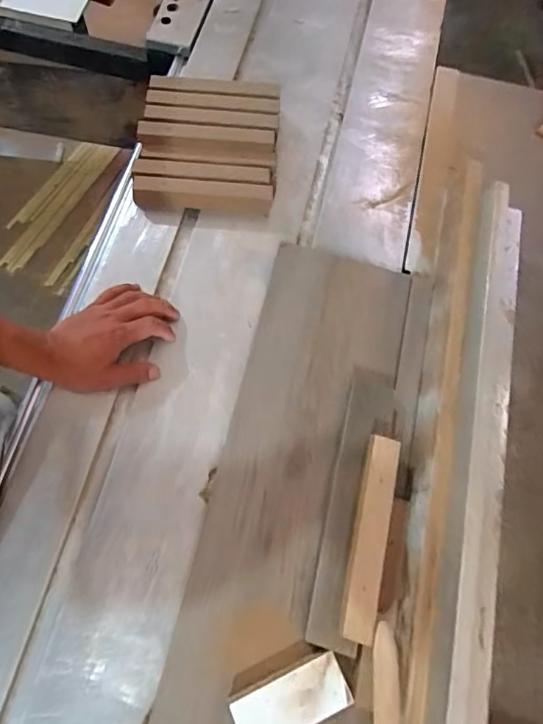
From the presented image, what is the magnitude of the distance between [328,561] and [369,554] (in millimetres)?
39

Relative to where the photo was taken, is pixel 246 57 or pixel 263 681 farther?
pixel 246 57

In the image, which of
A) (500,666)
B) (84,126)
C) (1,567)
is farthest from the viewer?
(84,126)

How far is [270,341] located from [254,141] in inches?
10.18

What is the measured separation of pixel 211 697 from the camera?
0.469 meters

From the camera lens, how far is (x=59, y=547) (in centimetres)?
48.6

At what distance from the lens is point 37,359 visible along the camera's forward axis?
46.3 centimetres

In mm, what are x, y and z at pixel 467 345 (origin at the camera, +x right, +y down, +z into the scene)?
(186, -24, 509)

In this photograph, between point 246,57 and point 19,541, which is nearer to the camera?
point 19,541

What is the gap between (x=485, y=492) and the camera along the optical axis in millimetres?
480

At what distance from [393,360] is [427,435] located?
87 mm

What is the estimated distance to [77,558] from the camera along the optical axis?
488mm

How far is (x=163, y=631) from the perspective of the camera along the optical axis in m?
0.477

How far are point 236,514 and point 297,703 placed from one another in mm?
153

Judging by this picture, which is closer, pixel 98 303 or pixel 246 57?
pixel 98 303

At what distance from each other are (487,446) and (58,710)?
0.452 m

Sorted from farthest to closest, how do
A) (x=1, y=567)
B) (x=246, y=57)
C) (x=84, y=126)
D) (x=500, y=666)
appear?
(x=84, y=126) → (x=246, y=57) → (x=500, y=666) → (x=1, y=567)

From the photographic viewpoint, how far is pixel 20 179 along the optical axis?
4.742 ft

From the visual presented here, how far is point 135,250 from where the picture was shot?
56.7cm

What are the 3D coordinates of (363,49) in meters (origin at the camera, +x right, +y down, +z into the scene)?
(0.131, -0.469, 0.672)

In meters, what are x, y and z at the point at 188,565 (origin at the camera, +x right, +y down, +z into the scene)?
(-0.088, 0.192, 0.494)

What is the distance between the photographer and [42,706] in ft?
1.483

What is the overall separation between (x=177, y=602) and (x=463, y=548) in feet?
0.857
